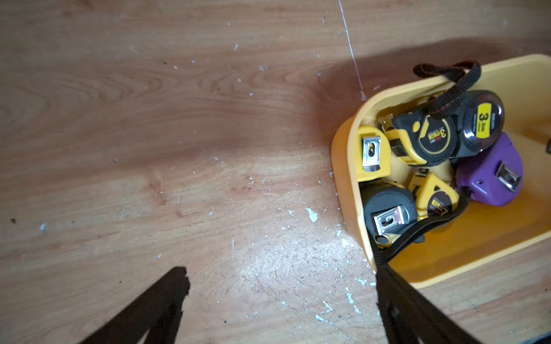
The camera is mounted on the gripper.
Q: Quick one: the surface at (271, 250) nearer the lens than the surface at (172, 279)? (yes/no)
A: No.
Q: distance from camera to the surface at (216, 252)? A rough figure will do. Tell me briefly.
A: About 0.21m.
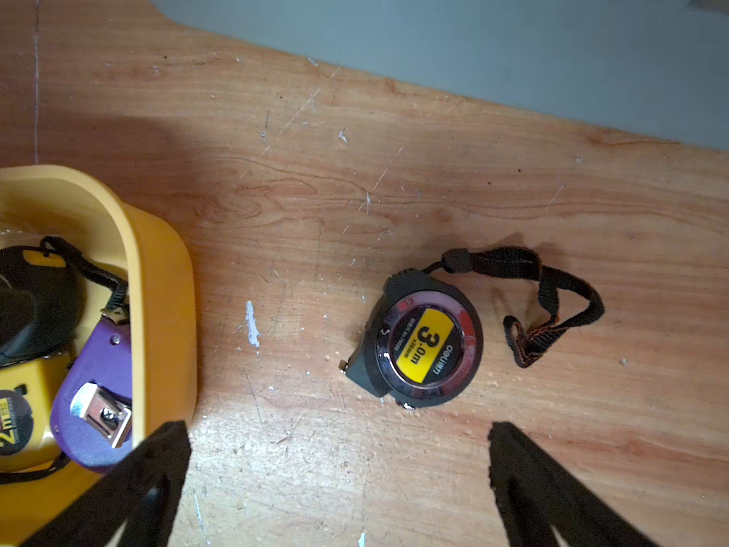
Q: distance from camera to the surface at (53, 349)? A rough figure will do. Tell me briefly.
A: About 0.18m.
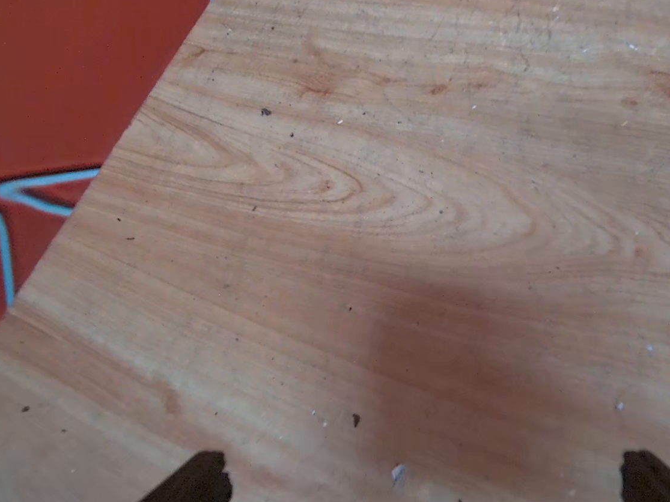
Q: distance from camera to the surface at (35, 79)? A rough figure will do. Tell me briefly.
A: About 0.26m.
